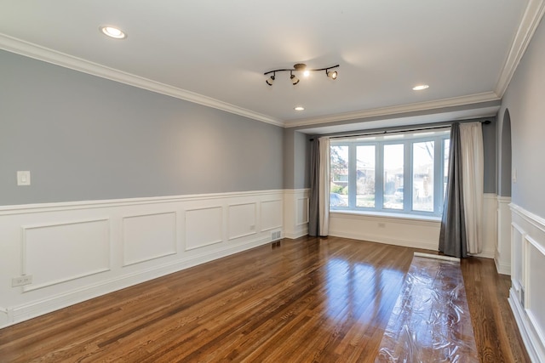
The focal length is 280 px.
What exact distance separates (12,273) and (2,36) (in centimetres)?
203

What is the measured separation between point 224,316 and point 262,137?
346 cm

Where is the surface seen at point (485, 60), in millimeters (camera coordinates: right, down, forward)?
(2101, -1191, 2719)

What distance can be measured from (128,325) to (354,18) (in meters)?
3.11

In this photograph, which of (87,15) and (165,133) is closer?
(87,15)

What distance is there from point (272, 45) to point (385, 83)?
1.68 metres

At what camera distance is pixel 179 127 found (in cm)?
379

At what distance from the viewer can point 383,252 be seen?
4.82m

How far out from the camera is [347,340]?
2201 millimetres

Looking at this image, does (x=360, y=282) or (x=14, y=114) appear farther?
(x=360, y=282)

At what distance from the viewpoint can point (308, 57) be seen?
2.66m

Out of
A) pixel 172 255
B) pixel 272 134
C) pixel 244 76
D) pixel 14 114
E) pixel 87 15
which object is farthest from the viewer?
pixel 272 134

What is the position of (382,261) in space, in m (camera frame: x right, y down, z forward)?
(1.71, 1.24, 4.28)

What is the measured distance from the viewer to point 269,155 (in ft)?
18.0

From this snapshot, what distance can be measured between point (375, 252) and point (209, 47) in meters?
4.12

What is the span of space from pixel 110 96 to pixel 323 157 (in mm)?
4090

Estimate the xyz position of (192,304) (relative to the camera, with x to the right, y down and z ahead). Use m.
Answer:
(-0.82, 1.25, 2.80)

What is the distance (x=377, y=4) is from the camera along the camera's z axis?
186 centimetres

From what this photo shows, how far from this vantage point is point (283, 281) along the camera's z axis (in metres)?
3.40

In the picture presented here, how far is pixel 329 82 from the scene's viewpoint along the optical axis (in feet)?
11.0

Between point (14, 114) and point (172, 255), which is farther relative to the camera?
point (172, 255)

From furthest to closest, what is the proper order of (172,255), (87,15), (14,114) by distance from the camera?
(172,255) → (14,114) → (87,15)

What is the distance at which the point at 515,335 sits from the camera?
2.28m
